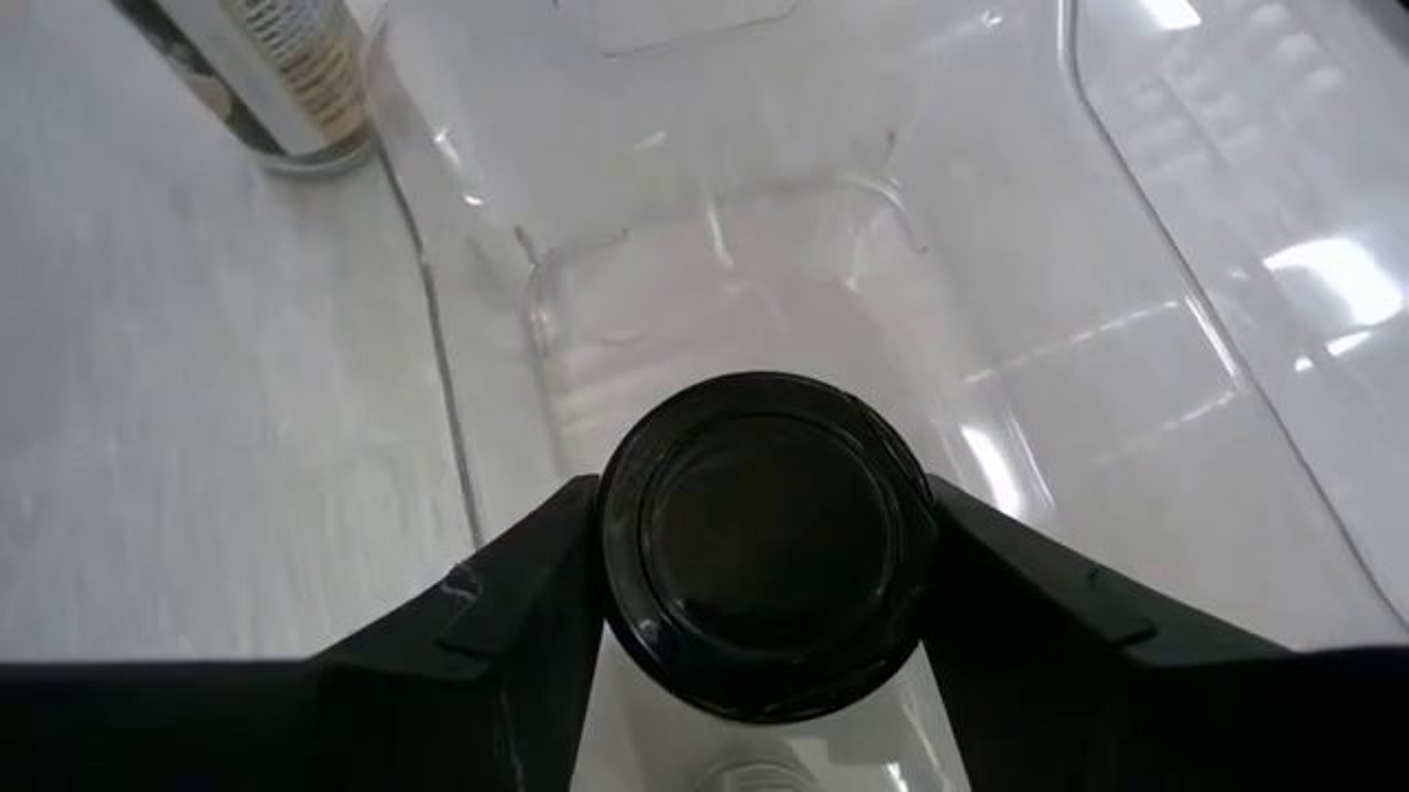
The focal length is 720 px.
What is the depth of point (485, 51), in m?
0.290
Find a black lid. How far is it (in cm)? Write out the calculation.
Location: (765, 524)
Edges: (750, 375), (786, 721)
Apparent size = √((786 - 750)² + (721 - 375)²) = 348 px
True size ≈ 4.4 cm
Distance = focal length · true size / apparent size = 720 · 4.4 / 348 = 9.1 cm
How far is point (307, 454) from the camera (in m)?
0.237
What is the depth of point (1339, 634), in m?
0.218
